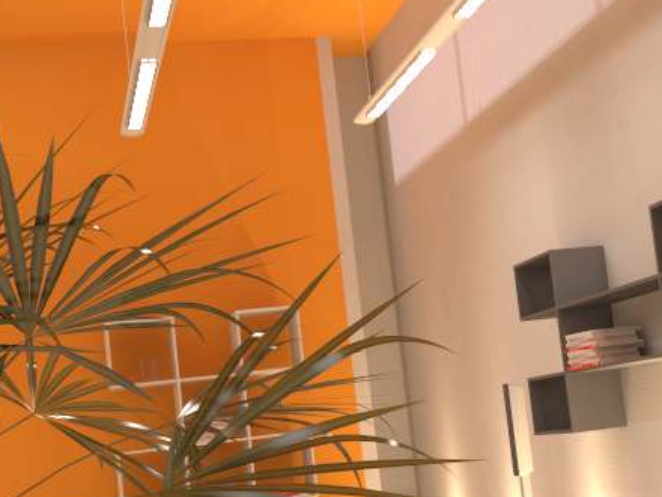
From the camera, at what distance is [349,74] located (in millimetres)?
9691

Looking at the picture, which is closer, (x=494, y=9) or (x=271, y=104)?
(x=494, y=9)

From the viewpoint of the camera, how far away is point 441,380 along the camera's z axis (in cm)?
839

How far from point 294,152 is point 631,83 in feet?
12.9

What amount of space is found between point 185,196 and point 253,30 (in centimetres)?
118

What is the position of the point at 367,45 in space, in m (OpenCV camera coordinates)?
(0.27, -1.43, 9.48)

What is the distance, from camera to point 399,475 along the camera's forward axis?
30.5ft

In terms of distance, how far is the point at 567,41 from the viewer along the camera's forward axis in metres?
5.96

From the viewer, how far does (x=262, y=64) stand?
9.05 metres

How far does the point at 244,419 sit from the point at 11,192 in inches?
23.8

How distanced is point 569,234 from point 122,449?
3.63 metres

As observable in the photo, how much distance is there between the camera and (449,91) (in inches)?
306

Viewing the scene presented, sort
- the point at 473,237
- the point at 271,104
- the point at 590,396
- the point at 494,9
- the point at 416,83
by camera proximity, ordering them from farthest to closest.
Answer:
the point at 271,104
the point at 416,83
the point at 473,237
the point at 494,9
the point at 590,396

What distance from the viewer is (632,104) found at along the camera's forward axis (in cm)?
535

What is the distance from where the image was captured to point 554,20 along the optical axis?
610 centimetres

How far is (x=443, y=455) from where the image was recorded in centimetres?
849

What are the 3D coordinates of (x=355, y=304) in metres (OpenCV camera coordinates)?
(0.17, 0.38, 8.91)

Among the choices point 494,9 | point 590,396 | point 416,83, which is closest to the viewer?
point 590,396

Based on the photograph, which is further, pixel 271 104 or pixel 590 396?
pixel 271 104

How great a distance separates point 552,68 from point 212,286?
3334 mm

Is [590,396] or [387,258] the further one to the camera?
[387,258]

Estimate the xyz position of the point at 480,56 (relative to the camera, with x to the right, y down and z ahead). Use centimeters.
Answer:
(81, -103, 716)

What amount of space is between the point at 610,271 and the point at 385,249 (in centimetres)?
393
